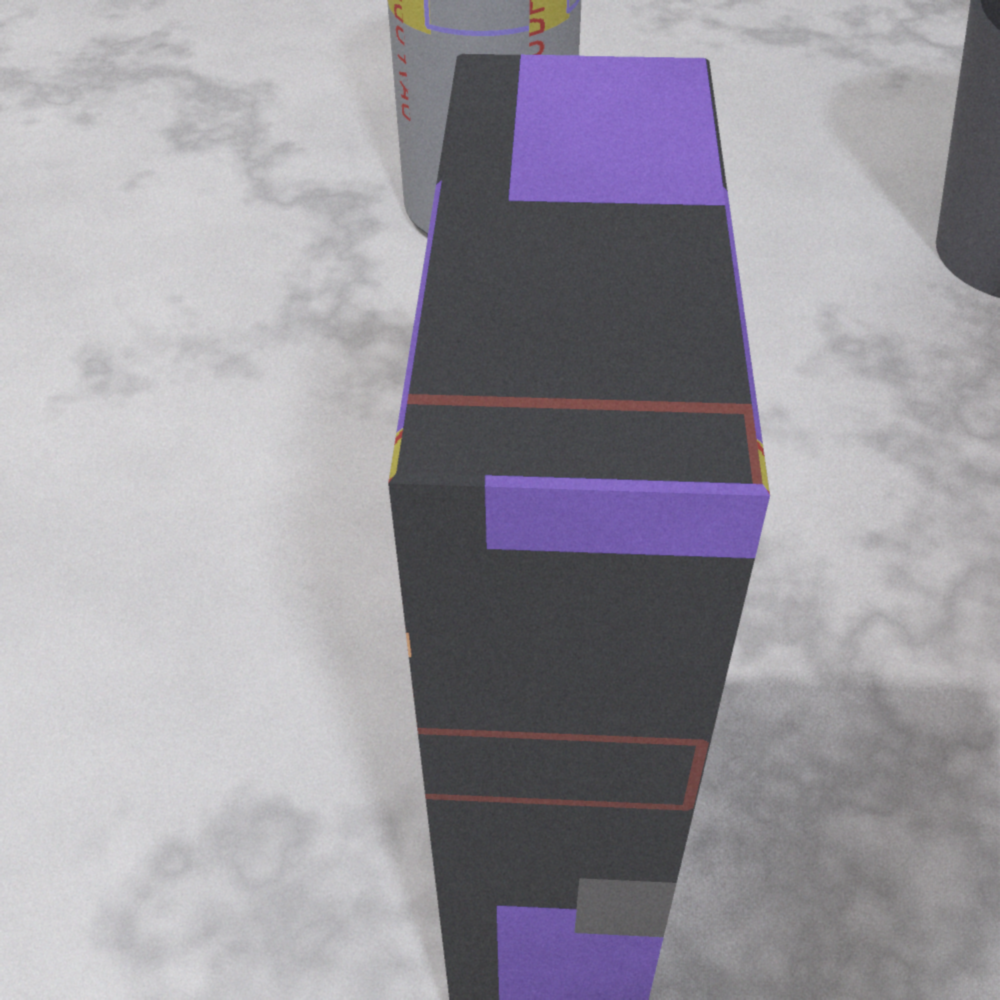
**Pick the nearer of the spot at [502, 545] and the spot at [582, 27]. Answer in a sentence.**
I'd say the spot at [502, 545].

**Depth-wise, the spot at [577, 1] or the box at [572, 511]: which comes first? Answer in a sentence.**
It looks like the box at [572, 511] is nearer.

**Guess how far the spot at [661, 495] is from the lens. Tell me briefly.**
11.8cm.

**Could you estimate how far the spot at [325, 105] is from the camera? Tell me briefly.**
Roughly 51.2cm from the viewpoint.

